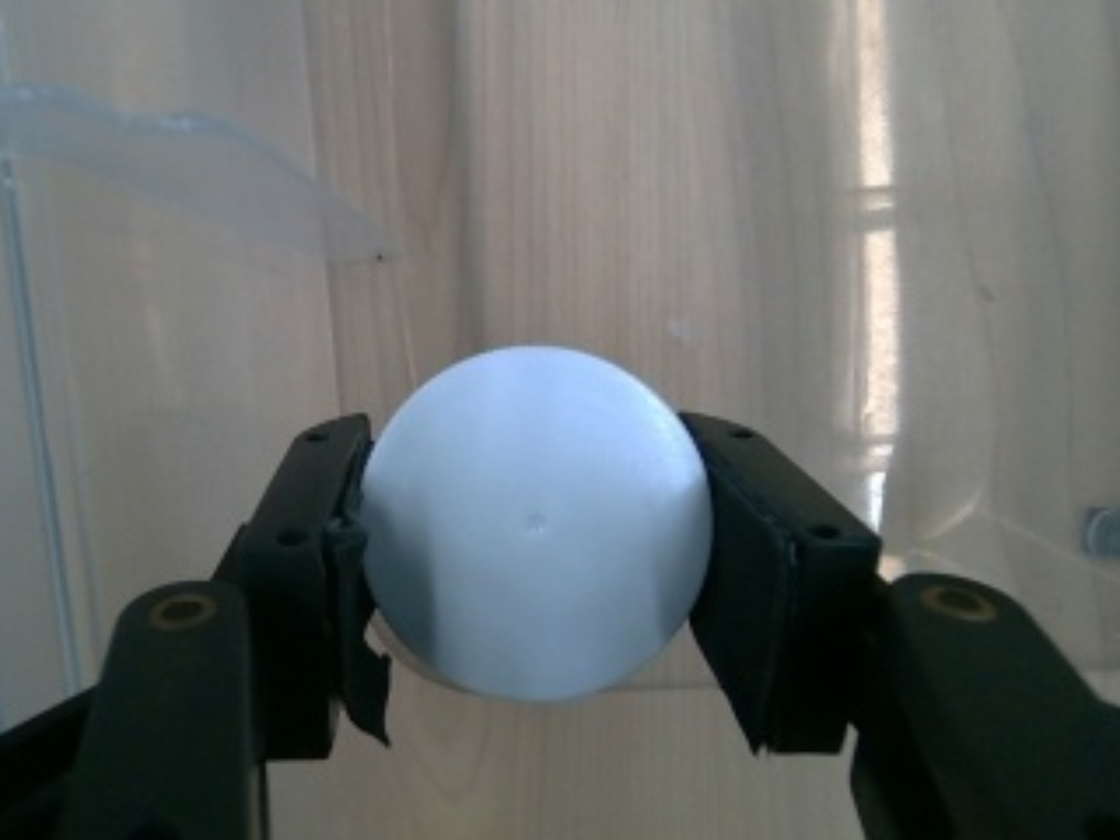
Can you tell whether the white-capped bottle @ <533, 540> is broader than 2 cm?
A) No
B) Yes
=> B)
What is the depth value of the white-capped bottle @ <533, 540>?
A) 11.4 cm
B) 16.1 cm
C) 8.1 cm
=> C)
